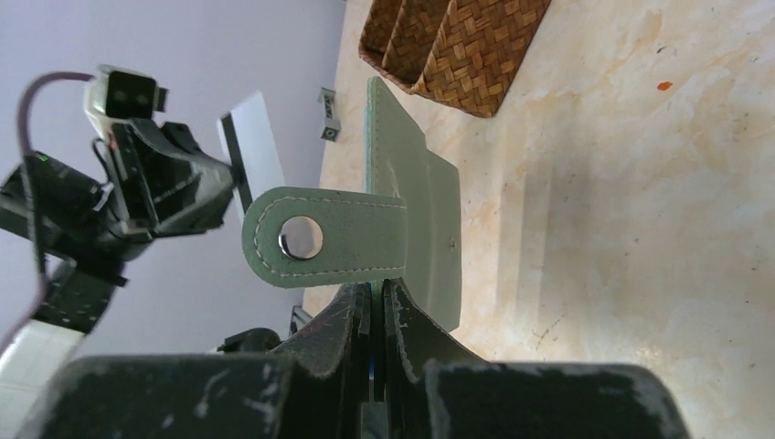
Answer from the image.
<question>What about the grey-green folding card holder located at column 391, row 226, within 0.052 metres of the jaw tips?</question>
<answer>yes</answer>
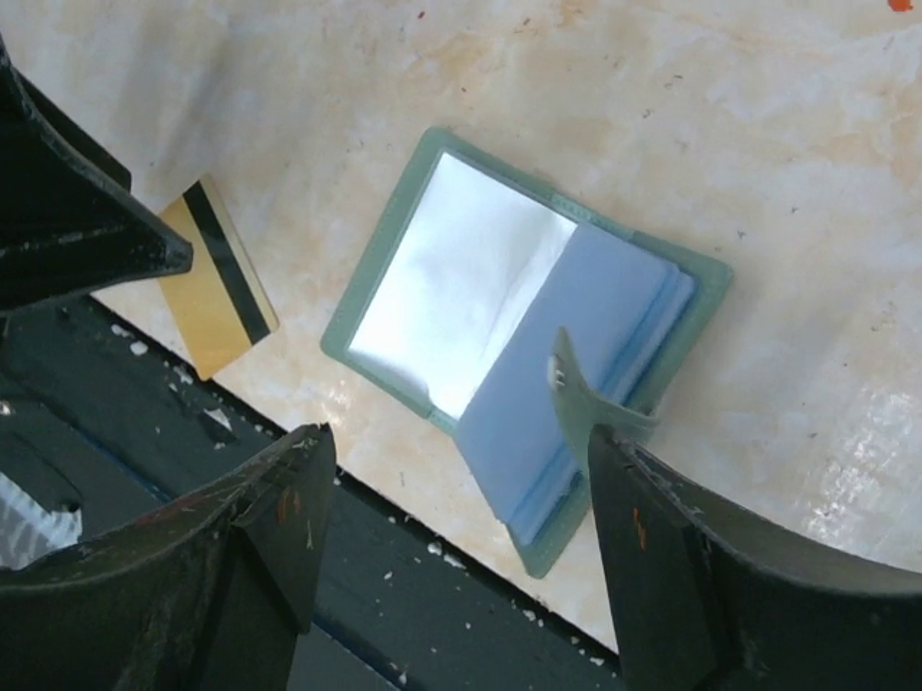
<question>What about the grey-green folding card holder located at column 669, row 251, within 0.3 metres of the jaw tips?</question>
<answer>yes</answer>
